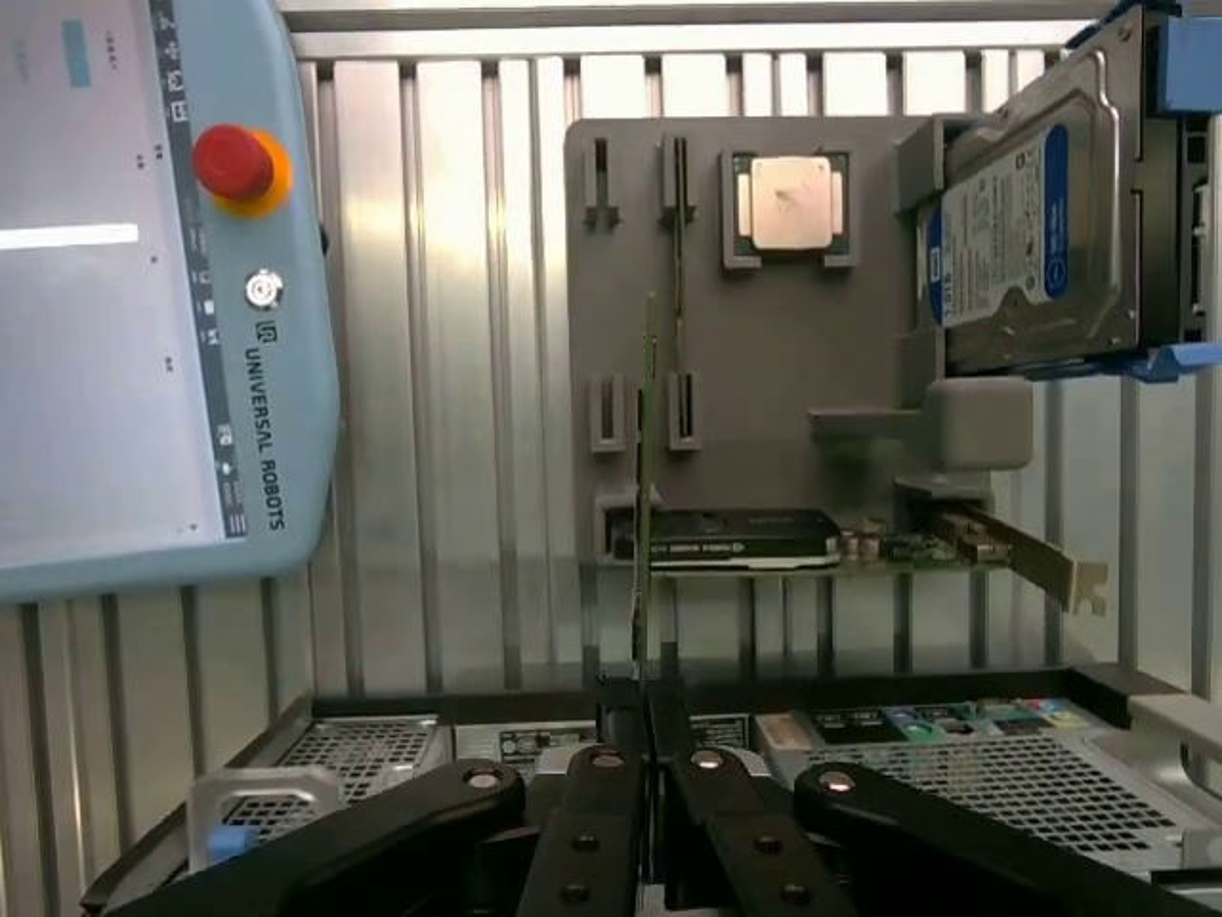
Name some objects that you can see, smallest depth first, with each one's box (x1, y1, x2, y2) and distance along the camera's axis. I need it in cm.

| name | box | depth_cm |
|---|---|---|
| gray plastic holder board | [0, 0, 338, 602] | 33.1 |
| CPU processor | [733, 153, 848, 256] | 35.1 |
| gray plastic holder board | [565, 117, 922, 560] | 36.6 |

